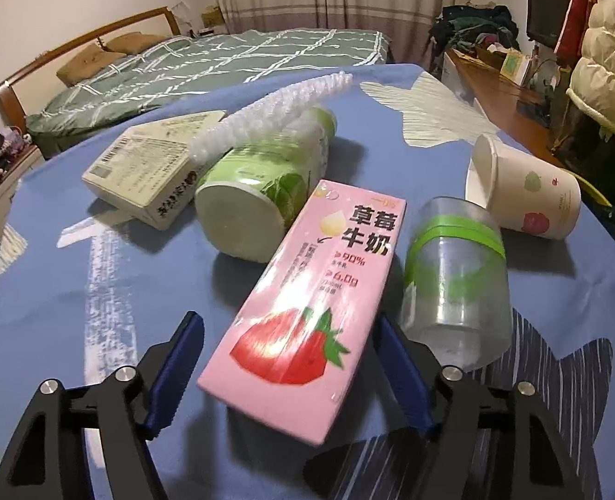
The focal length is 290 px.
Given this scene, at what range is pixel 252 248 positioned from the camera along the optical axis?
0.15m

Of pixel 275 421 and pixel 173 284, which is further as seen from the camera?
pixel 173 284

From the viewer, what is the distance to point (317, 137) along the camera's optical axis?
0.554 feet

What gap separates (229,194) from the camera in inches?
4.94

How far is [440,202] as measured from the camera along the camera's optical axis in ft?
0.41

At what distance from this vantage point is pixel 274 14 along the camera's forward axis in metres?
2.23

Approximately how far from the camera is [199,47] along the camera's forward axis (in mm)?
1526

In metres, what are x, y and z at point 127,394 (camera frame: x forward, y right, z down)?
(0.059, -0.048, 0.040)

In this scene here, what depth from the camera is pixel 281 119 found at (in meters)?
0.15

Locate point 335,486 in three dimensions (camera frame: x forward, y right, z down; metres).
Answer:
(0.089, 0.015, 0.100)

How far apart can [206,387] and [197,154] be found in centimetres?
14.6

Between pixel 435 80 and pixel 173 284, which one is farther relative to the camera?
pixel 435 80

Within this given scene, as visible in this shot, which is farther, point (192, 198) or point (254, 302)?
point (192, 198)

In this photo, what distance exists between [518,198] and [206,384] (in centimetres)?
19.2

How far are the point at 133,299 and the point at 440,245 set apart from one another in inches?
6.72

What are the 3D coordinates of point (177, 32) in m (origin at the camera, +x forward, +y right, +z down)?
(2.042, -1.272, -2.238)

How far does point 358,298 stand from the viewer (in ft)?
0.32

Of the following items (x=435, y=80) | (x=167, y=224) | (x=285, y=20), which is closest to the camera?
(x=167, y=224)

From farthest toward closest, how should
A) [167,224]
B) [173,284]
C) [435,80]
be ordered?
[435,80], [167,224], [173,284]

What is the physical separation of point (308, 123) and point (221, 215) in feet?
0.27

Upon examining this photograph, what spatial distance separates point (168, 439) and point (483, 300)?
15.0 cm

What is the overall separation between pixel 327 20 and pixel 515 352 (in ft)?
10.28

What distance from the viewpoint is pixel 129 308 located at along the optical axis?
14.6 centimetres
